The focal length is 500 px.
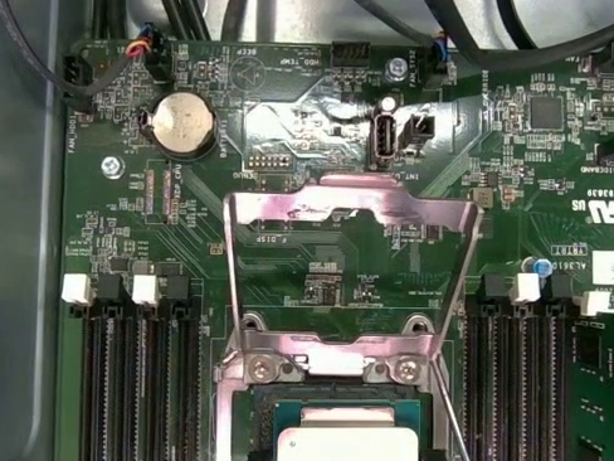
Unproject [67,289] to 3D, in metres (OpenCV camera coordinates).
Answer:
(-0.071, 0.017, 0.147)

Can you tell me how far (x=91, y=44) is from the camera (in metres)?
0.174

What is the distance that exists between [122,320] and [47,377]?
0.030m

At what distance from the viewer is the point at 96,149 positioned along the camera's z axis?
0.558 ft

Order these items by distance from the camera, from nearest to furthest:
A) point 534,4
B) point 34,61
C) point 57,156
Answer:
point 34,61, point 57,156, point 534,4

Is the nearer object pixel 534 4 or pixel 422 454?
pixel 422 454

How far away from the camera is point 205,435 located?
159mm

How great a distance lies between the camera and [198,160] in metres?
0.170

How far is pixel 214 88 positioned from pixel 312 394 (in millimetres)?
106

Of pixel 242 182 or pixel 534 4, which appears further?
pixel 534 4

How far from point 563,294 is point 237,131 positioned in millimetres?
116

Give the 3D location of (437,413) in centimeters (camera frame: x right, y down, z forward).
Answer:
(4.3, 6.0, 16.0)

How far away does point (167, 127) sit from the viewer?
6.53 inches

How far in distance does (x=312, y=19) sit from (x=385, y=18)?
65mm

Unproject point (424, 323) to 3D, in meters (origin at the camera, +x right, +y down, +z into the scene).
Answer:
(0.039, 0.031, 0.165)

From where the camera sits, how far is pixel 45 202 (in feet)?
0.532

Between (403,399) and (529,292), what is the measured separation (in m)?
0.051

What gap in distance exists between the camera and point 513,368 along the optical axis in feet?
0.524

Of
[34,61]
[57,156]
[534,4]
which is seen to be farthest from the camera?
[534,4]

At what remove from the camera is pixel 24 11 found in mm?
152

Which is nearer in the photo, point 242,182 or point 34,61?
point 34,61

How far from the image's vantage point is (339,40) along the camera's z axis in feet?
0.621

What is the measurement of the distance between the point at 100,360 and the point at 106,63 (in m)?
0.099
